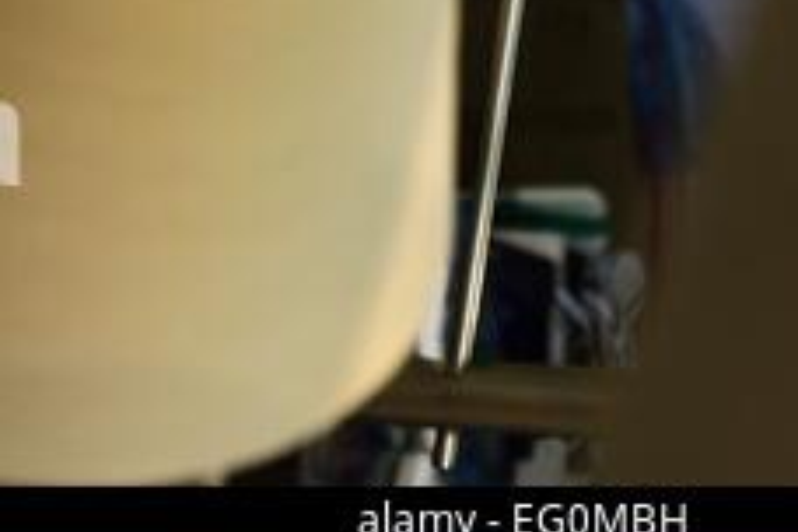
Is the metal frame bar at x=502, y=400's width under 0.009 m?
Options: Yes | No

No

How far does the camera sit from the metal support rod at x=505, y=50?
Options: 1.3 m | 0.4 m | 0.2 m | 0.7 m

1.3 m

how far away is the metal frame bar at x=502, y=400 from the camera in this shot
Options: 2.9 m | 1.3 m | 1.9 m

1.3 m

